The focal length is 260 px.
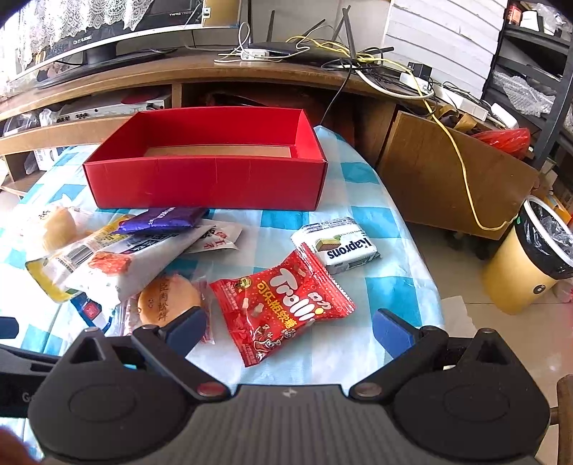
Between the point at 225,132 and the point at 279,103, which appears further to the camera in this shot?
the point at 279,103

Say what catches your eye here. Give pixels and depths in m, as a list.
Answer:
- red box (208, 179): 0.271 m
- trolli bag (283, 304): 0.215 m

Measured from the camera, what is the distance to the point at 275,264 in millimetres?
258

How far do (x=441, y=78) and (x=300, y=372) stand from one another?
2.932ft

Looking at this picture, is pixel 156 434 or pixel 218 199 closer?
pixel 156 434

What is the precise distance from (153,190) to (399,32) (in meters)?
0.78

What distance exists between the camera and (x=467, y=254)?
0.71m

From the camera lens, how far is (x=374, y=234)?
30.3 cm

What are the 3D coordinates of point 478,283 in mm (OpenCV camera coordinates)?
(561, 103, 636)

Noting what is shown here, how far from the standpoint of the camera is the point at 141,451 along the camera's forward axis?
3.2 centimetres

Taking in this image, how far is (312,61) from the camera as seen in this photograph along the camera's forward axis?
44.9 cm

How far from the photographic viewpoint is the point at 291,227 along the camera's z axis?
29.6cm

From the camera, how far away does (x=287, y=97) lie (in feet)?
1.59

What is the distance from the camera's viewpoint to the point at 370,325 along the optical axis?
0.22m

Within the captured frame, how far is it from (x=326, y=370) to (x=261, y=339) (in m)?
0.06

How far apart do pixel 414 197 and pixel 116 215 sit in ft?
1.74

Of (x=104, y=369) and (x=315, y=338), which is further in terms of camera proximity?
(x=315, y=338)

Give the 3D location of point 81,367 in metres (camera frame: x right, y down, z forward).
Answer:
(-0.057, 0.033, 0.051)
